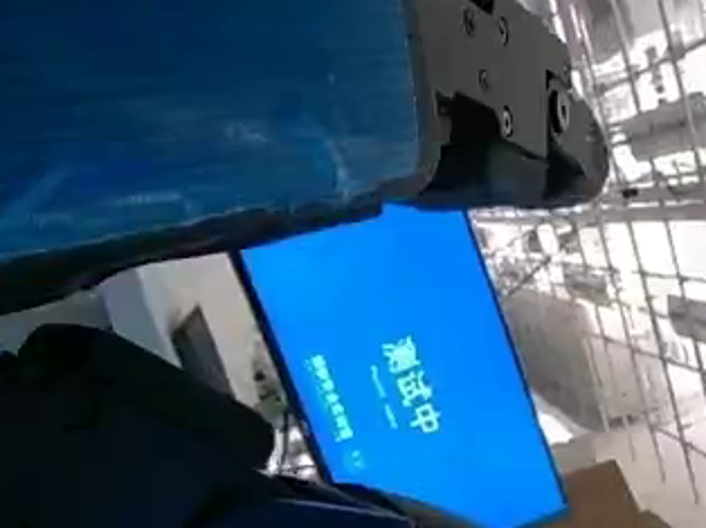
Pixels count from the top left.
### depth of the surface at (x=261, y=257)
128 centimetres

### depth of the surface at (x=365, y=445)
129 centimetres

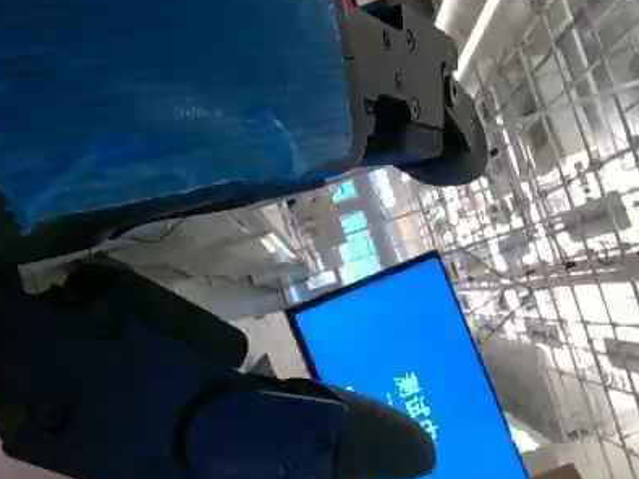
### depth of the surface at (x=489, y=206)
577 centimetres

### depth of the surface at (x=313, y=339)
129 centimetres

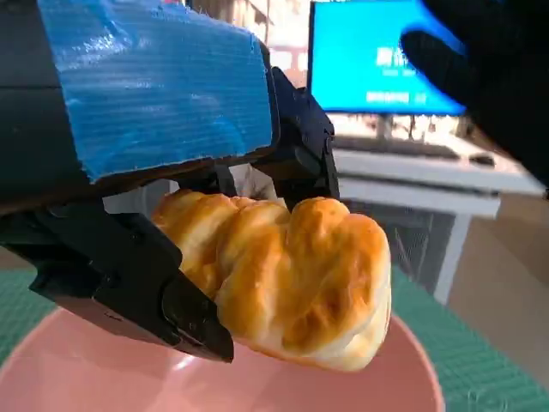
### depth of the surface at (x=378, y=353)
20 centimetres

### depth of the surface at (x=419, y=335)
33 centimetres

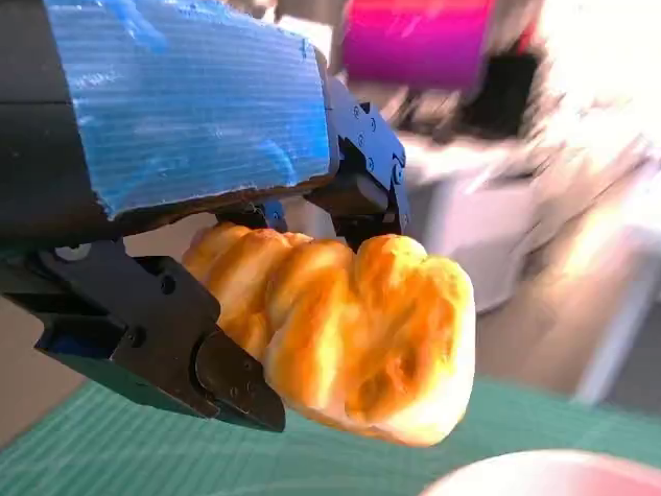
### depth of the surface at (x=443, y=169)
139 centimetres

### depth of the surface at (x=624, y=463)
30 centimetres

